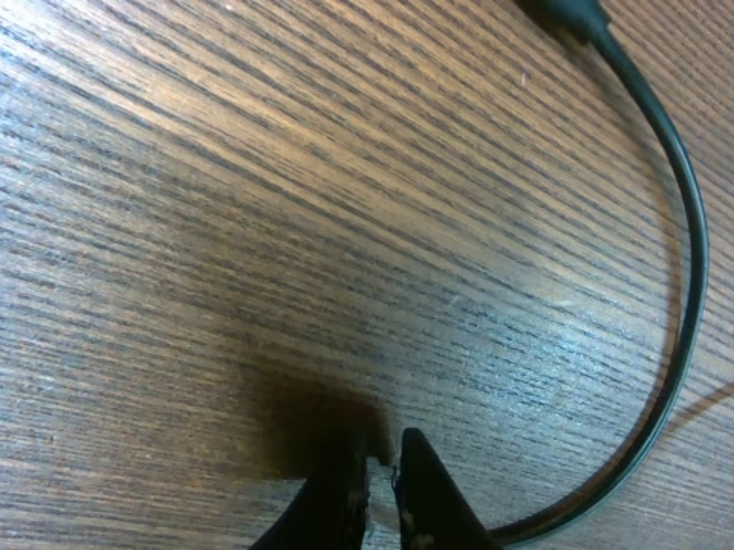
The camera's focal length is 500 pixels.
**Measure the straight-line distance from the point at x=520, y=507 to the point at x=268, y=309. (in centimetres) Tell me briefly.**
That's roughly 8 cm.

**does the camera sit more than 4 cm from the point at x=436, y=225**
Yes

**Is it the point at x=520, y=507 or the point at x=529, y=29 that's farther from the camera? Tell me briefly.**
My answer is the point at x=520, y=507.

**What's the z-distance of the point at x=268, y=309 from the camera, in centimetres? Tell me briefly.**
About 9 cm from the camera.

**What's the range from the camera to the point at x=228, y=335, in centimetres? Tell me briefly.**
9 cm, roughly.

**Could you estimate how far the point at x=97, y=411 is from the camera, in centimetres? Tell me briefly.**
Around 8 cm.

**how far away is the point at x=170, y=509 from the camera in this shot
(in centimetres) Tell me briefly.**
The point at x=170, y=509 sits about 9 cm away.

